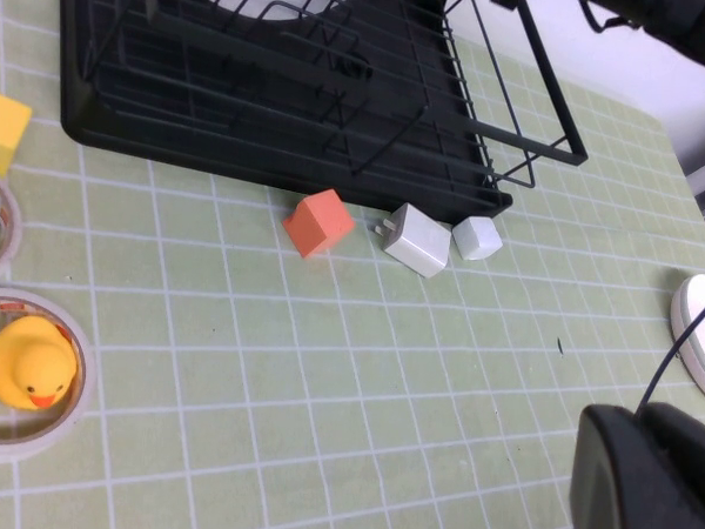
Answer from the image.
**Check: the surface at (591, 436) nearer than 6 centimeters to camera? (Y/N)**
N.

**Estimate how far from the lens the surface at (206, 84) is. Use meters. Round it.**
0.56 meters.

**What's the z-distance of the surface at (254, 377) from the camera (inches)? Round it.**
19 inches.

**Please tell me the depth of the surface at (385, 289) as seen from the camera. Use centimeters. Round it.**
60 centimeters.

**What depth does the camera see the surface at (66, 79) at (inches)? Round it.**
20 inches.

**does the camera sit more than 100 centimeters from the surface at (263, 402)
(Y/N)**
N.

